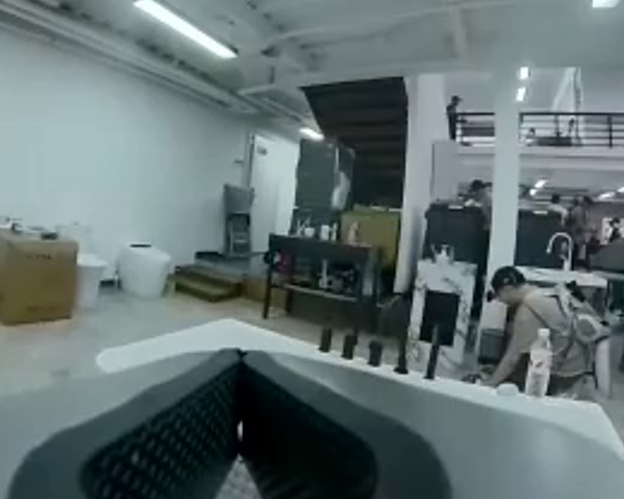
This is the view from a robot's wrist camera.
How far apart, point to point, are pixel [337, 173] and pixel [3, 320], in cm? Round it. 340
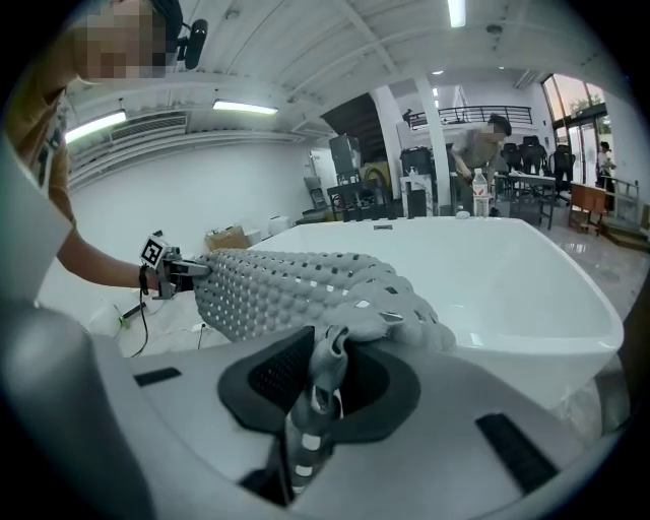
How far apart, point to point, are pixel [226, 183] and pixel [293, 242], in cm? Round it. 286
